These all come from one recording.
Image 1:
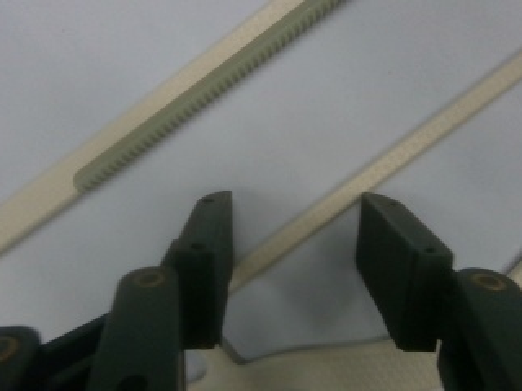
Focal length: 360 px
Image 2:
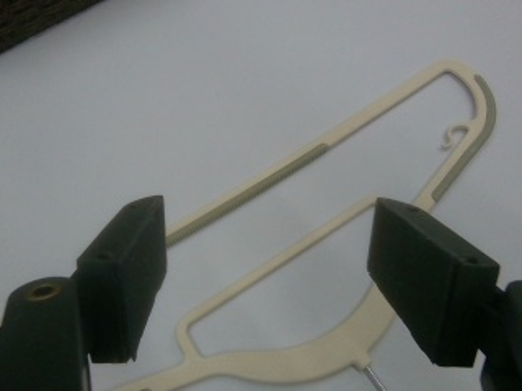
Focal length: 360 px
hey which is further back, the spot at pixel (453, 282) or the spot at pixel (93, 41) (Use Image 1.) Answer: spot at pixel (93, 41)
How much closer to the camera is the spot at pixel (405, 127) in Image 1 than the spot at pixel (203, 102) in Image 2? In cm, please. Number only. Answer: 19.4
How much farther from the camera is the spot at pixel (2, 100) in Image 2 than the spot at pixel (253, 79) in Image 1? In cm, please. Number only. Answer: 20.3
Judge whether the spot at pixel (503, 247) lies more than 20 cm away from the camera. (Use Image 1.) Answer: no
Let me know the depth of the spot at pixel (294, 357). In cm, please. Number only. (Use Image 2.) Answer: 19.3
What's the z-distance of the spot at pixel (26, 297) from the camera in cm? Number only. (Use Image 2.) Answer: 6.2
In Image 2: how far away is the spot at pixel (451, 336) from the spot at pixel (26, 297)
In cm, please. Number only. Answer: 8.2
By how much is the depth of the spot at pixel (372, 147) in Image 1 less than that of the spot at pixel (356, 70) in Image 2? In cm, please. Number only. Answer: 20.5
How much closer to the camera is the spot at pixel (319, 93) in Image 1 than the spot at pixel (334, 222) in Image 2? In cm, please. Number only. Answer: 14.0
